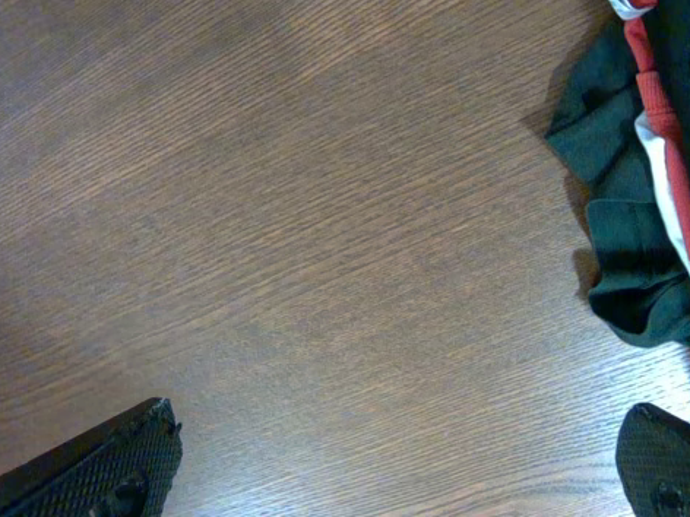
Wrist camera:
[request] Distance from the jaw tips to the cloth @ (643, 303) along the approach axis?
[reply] 13.6 cm from the fingertips.
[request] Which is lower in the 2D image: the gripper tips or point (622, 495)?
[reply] In the 2D image, point (622, 495) appears lower than the gripper tips.
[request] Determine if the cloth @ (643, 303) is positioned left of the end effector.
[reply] No.
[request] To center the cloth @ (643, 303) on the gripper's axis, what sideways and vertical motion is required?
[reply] Shift 12.3 cm to the right and 5.1 cm down.
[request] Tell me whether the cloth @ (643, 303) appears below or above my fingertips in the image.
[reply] The cloth @ (643, 303) appears above the fingertips in the image.
